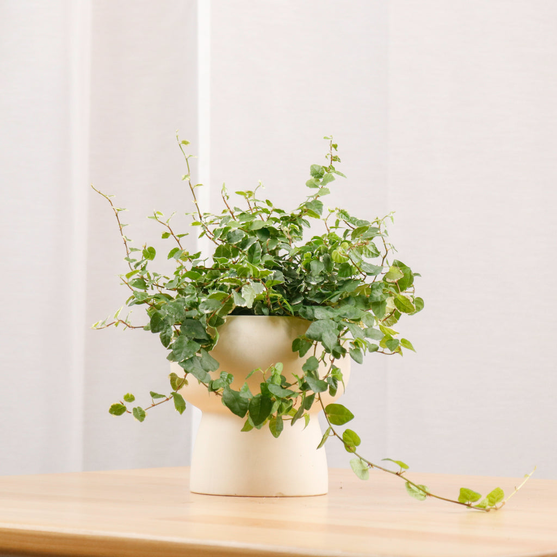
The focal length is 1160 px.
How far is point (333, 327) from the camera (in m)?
0.929
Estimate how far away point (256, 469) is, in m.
0.972
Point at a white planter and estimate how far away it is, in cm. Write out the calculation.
Position in the image: (255, 447)
Edge pixels: (254, 317), (257, 495)
Size in pixels = √((257 − 254)² + (495 − 317)²) = 178 px
Physical size ≈ 15.0 cm
Distance = focal length × physical size ÷ size in pixels = 1160 × 15.0 ÷ 178 = 97.8 cm
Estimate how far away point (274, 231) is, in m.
1.007
